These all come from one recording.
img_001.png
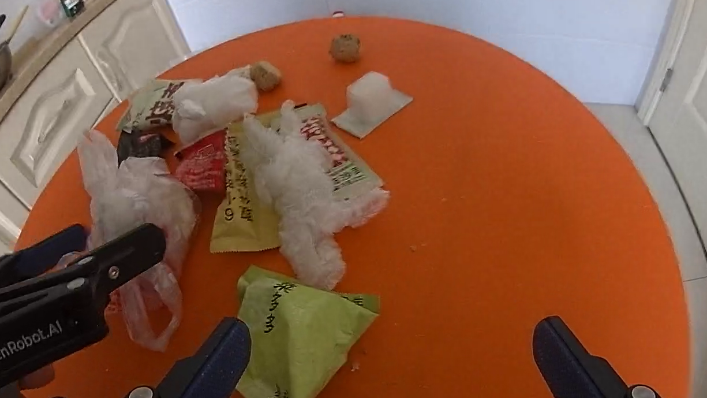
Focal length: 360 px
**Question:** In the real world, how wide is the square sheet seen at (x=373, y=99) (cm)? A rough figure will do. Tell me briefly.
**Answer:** Best guess: 4 cm.

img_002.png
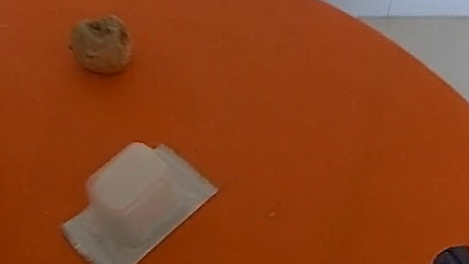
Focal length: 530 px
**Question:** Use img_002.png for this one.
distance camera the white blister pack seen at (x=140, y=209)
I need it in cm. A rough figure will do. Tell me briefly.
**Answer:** Estimated at 16 cm.

